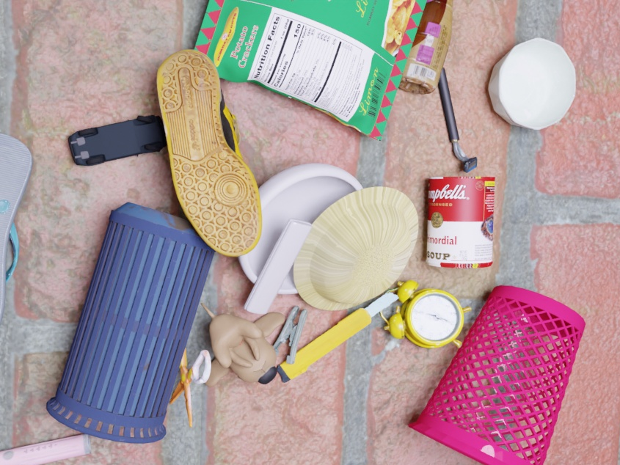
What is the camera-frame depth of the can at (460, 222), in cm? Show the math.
Opposite edges: (460, 176), (460, 268)
True span across the view ≈ 12.3 cm
Span in the image = 268 − 176 = 92 px
Focal length ≈ 670 px
Depth = focal length × true span / span in the image = 670 × 12.3 / 92 = 89.6 cm
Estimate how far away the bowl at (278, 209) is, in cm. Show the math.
Opposite edges: (327, 164), (253, 283)
True span across the view ≈ 17.4 cm
Span in the image = √((327 − 253)² + (283 − 164)²) = 140 px
Depth = focal length × true span / span in the image = 670 × 17.4 / 140 = 83.3 cm
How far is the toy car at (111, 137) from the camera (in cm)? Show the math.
Opposite edges: (70, 151), (164, 131)
True span across the view ≈ 11.4 cm
Span in the image = √((164 − 70)² + (151 − 131)²) = 96 px
Depth = focal length × true span / span in the image = 670 × 11.4 / 96 = 79.6 cm
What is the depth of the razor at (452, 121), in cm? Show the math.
Opposite edges: (440, 75), (473, 169)
True span across the view ≈ 13.6 cm
Span in the image = √((473 − 440)² + (169 − 75)²) = 100 px
Depth = focal length × true span / span in the image = 670 × 13.6 / 100 = 91.1 cm
